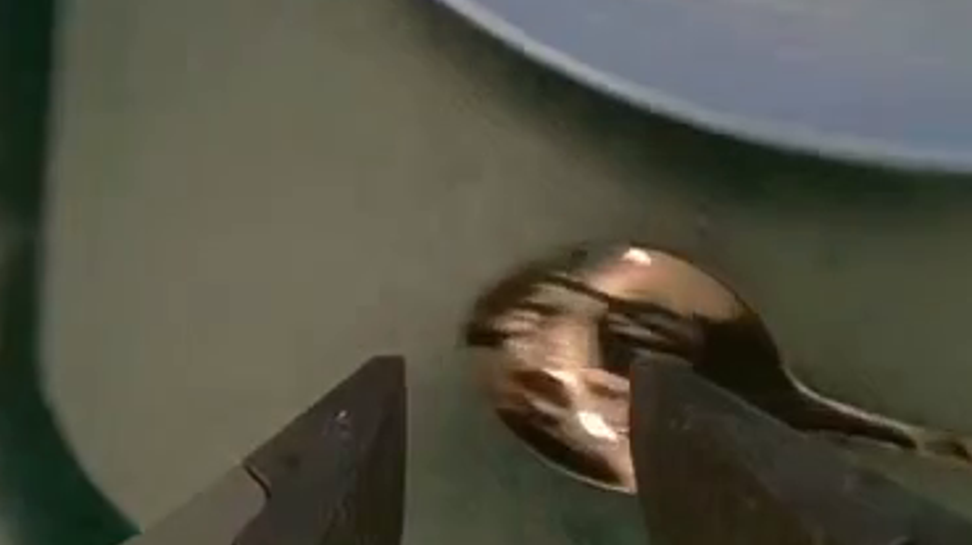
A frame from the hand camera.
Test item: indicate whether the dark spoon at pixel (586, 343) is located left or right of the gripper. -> right
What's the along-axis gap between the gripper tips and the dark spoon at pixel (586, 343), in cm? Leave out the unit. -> 4.2
